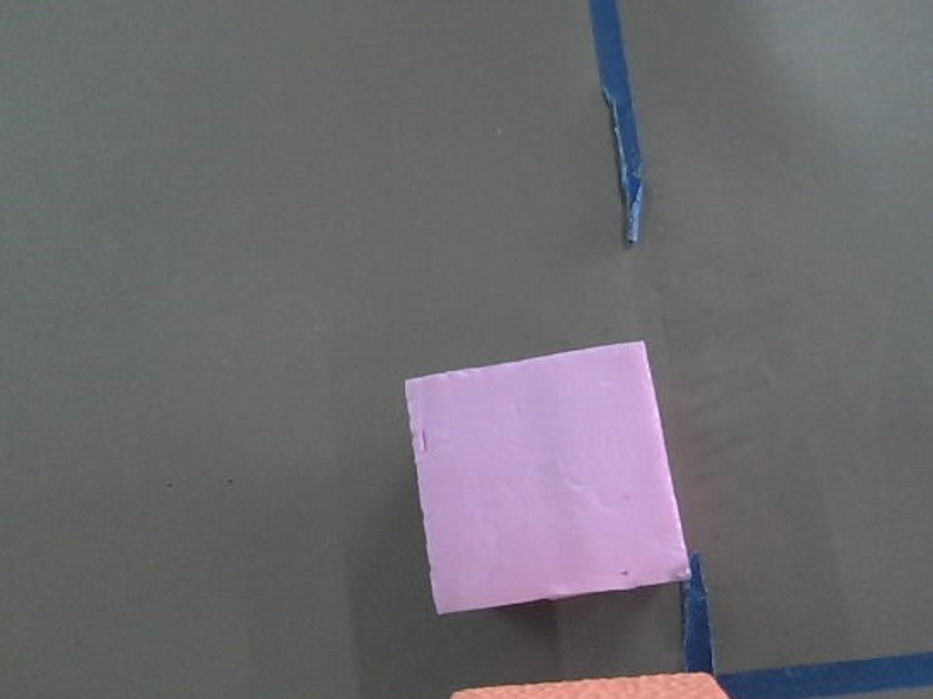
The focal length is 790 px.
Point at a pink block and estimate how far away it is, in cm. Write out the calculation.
Location: (542, 468)
Opposite edges: (420, 499), (666, 459)
Span in pixels = sqrt((666 - 420)^2 + (499 - 459)^2) = 249 px
Physical span ≈ 6.2 cm
Distance = focal length * physical span / span in pixels = 790 * 6.2 / 249 = 19.7 cm
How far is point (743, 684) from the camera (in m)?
0.240
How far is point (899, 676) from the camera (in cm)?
23.7
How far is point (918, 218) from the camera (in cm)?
26.4
